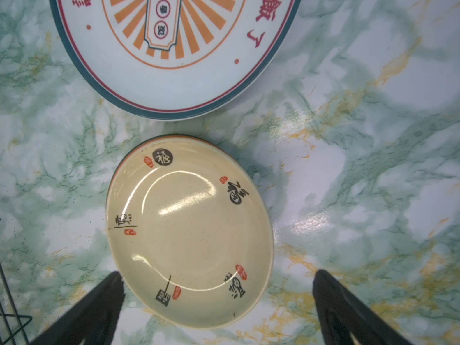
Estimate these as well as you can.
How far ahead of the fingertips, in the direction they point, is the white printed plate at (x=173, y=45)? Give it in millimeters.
Roughly 105 millimeters.
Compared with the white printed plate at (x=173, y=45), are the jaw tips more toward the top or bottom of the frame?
The jaw tips are nearer the bottom of the frame than the white printed plate at (x=173, y=45).
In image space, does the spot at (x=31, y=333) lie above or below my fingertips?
The spot at (x=31, y=333) appears below the fingertips in the photo.
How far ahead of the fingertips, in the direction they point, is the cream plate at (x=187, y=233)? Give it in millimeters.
Roughly 75 millimeters.
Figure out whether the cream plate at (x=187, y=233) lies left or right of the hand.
Easy: left.
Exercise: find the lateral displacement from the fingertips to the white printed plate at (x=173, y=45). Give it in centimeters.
Estimate: 3.0 centimeters left.
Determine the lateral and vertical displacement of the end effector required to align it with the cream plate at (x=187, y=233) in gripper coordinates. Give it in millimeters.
It's 25 millimeters left and 43 millimeters down in the gripper's frame.
